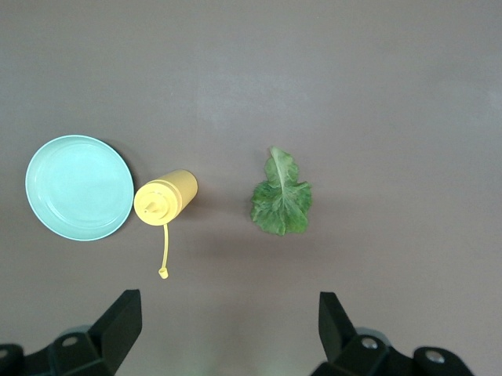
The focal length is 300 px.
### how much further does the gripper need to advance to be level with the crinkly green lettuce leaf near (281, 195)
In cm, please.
40.5 centimeters

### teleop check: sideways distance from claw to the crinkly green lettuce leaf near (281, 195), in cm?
right: 6.9 centimeters

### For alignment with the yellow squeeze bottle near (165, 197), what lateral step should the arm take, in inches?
left: 4.2 inches

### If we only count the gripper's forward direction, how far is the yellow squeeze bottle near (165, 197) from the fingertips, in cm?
25.7 centimeters

